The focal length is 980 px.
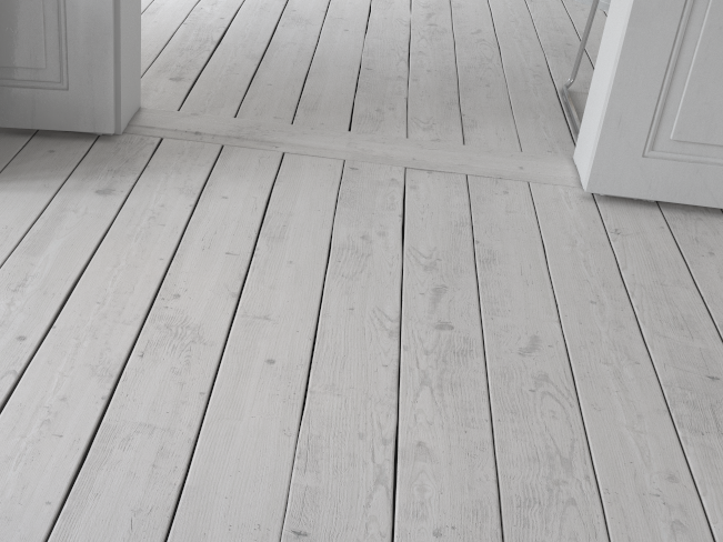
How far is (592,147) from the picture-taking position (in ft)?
8.96

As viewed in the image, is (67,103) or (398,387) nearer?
(398,387)

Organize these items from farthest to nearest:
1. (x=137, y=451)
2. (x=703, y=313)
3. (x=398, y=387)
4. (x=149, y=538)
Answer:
(x=703, y=313) → (x=398, y=387) → (x=137, y=451) → (x=149, y=538)

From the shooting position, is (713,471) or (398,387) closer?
(713,471)

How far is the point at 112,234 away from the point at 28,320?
1.27ft

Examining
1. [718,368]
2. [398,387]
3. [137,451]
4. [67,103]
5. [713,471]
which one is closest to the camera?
[137,451]

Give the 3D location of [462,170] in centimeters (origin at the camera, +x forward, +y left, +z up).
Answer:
(280, -28, 28)

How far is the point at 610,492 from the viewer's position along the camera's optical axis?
1.72 metres

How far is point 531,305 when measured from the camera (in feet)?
7.26

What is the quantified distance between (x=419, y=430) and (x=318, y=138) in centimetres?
130

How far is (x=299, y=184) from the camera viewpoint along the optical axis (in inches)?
103

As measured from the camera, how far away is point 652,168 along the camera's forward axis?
2663 millimetres

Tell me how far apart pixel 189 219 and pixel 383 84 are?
3.91 feet

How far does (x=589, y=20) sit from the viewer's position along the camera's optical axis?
3354mm

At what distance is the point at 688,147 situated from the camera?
8.65 ft

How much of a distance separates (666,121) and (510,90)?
0.90 meters

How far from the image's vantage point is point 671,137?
8.59 ft

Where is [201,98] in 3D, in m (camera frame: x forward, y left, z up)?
(3.07, 0.50, 0.54)

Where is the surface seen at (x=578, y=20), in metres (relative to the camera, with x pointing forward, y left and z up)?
(4.30, -0.93, 1.08)

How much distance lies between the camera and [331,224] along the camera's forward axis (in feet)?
7.99

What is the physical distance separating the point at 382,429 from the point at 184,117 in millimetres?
1470

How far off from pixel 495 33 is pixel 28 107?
208cm
